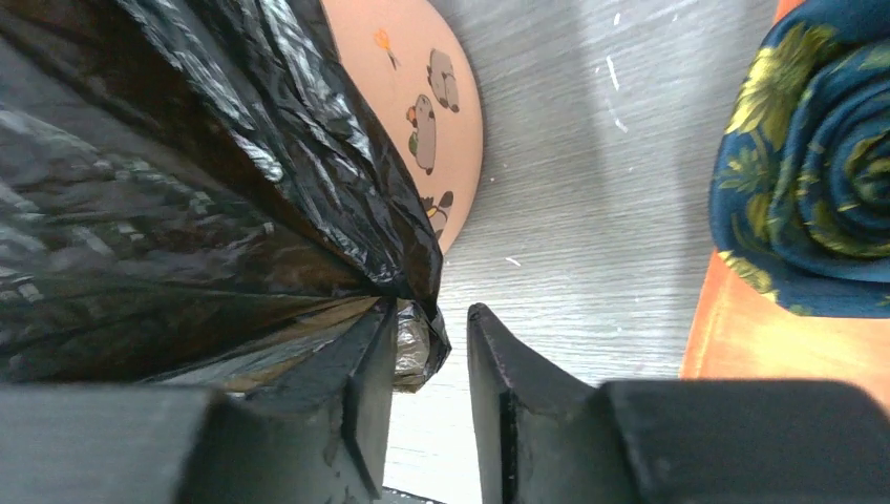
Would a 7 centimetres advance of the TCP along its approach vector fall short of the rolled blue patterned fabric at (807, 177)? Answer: no
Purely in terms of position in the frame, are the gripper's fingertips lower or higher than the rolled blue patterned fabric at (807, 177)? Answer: lower
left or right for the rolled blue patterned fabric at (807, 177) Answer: right
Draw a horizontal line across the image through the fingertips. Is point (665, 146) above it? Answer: yes
